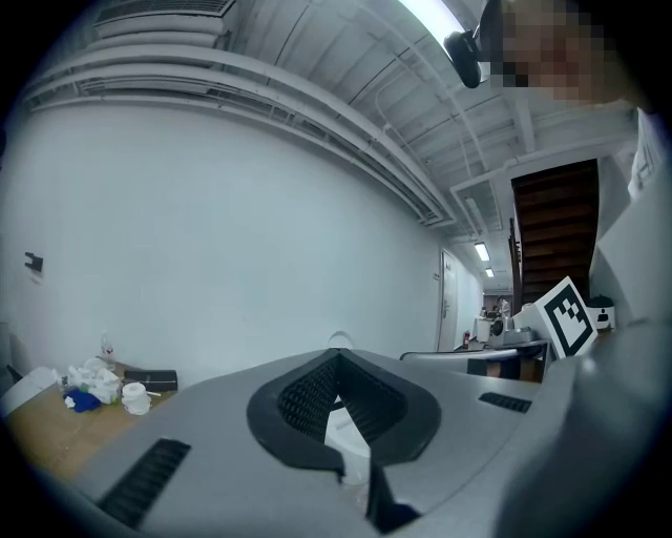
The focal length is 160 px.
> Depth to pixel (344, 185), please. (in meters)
1.38 m.
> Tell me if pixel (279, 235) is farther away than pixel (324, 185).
Nope.
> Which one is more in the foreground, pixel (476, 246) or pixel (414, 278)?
Pixel (414, 278).
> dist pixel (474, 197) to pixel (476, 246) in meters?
1.24 m.
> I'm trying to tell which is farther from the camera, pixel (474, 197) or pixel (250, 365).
Pixel (474, 197).
